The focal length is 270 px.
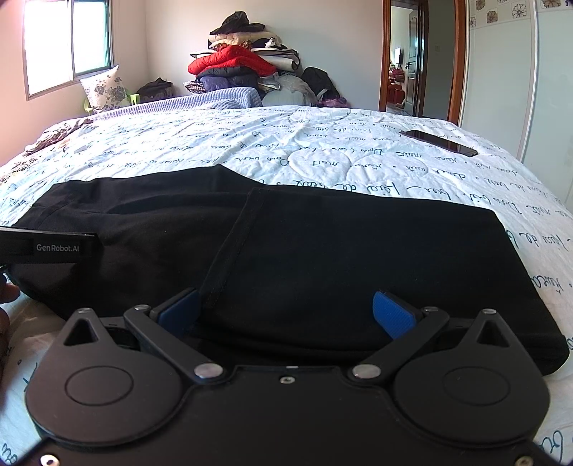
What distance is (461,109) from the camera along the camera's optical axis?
1150 millimetres

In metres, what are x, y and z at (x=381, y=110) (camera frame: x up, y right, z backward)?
(1.174, 0.875, -2.246)

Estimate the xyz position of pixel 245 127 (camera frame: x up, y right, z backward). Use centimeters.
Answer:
(23.1, -9.7, -54.4)

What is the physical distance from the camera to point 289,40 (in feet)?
6.482

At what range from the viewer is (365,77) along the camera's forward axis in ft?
6.752

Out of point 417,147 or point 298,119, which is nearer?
point 417,147

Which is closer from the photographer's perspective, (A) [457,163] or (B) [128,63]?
(A) [457,163]

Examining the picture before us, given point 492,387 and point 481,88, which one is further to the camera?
point 481,88

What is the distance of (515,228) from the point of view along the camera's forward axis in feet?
0.720

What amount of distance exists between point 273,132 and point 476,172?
15.23 inches

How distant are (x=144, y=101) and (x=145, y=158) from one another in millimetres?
2392

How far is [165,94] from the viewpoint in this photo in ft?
7.824

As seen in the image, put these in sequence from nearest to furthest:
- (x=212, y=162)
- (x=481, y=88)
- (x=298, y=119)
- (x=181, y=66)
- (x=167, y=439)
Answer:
(x=167, y=439)
(x=212, y=162)
(x=298, y=119)
(x=481, y=88)
(x=181, y=66)

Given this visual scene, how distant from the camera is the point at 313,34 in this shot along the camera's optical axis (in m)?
1.901

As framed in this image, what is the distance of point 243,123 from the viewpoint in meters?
0.587

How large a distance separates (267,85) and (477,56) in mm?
1550

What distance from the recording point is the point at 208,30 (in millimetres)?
2017

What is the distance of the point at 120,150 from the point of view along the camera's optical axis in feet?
1.627

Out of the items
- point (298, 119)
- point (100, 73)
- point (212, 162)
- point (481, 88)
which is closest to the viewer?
point (212, 162)

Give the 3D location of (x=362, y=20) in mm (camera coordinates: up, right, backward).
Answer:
(1870, 639, -1722)

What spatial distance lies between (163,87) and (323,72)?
67.35 inches

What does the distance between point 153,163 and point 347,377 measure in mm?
435

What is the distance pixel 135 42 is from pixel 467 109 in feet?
10.610
